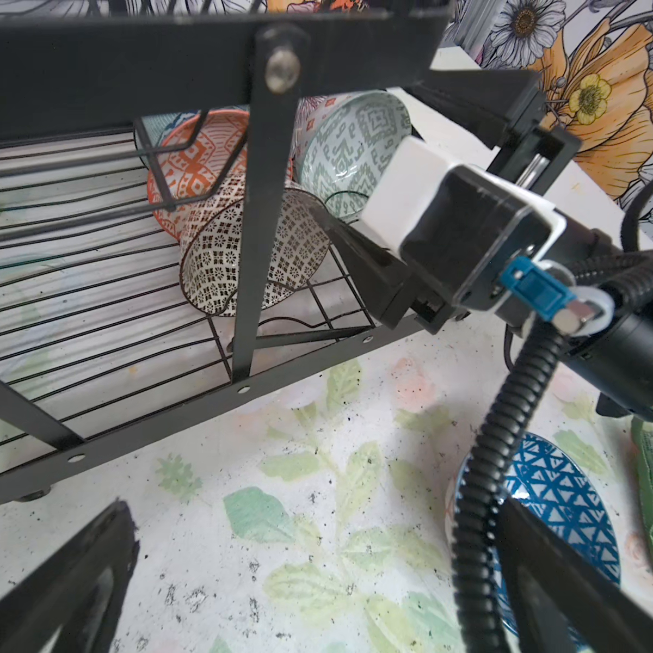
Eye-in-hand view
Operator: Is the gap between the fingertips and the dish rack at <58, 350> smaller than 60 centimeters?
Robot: yes
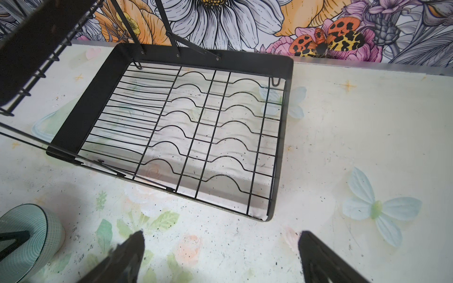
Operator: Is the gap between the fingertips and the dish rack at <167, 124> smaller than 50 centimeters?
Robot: yes
